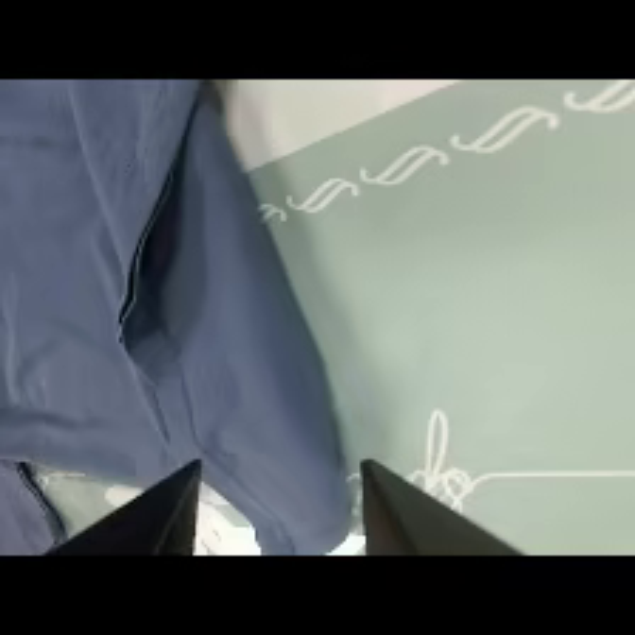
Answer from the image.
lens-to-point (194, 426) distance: 0.324 m.
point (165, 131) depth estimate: 0.282 m.
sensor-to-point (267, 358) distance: 0.282 m.
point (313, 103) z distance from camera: 0.242 m.
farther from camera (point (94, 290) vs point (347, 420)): Point (94, 290).
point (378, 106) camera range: 0.227 m.
